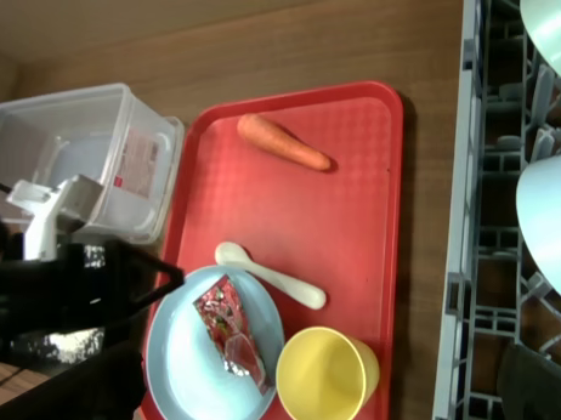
Input: What's the horizontal offset of the carrot from the tool tip in this view?
Output: 73 millimetres to the left
Input: How far from the tips of my gripper is the red tray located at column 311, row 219?
Output: ~348 millimetres
Input: Please say whether the red wrapper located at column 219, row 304 lies to the right of the robot's hand. Answer yes or no.
Output: No
Input: Distance the end effector must still advance to draw even with the red wrapper?
Output: ~292 millimetres
Input: If the hand keeps moving straight where it points, how far until the fingertips are level with the carrot?
Output: ~390 millimetres
